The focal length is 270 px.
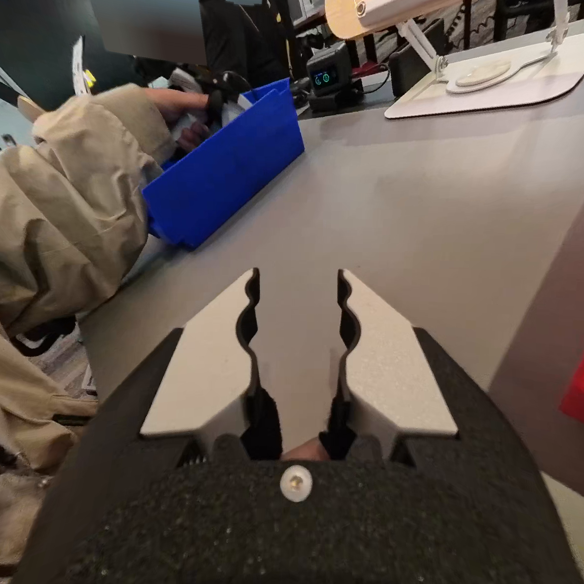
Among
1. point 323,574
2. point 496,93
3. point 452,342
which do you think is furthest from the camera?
point 496,93

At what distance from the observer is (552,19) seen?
135.5 cm

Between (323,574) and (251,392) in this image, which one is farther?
(251,392)

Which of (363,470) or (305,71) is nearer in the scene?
(363,470)

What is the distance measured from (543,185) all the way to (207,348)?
0.285 m

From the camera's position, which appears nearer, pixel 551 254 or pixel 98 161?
pixel 551 254

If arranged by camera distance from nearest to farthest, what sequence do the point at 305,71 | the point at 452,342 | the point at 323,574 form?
1. the point at 323,574
2. the point at 452,342
3. the point at 305,71

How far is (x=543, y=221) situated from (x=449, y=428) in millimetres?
216

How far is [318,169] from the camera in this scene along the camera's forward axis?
41.0 centimetres

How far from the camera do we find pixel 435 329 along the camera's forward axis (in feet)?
0.571

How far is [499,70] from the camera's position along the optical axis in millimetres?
346

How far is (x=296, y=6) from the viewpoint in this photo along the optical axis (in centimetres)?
210.1

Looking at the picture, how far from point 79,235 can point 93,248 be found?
0.82 inches

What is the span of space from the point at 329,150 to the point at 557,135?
0.281 m

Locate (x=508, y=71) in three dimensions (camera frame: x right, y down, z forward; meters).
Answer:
(0.278, -0.281, 0.340)

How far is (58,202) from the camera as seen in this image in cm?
33.5

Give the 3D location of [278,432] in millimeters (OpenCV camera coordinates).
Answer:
(-8, 92, 174)

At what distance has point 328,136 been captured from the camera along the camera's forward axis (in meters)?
0.479

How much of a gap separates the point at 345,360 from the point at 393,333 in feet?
0.071

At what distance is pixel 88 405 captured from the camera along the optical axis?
0.952ft

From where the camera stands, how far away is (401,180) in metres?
0.301

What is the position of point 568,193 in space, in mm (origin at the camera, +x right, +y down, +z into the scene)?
(211, -74, 197)

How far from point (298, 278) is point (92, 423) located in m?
0.214
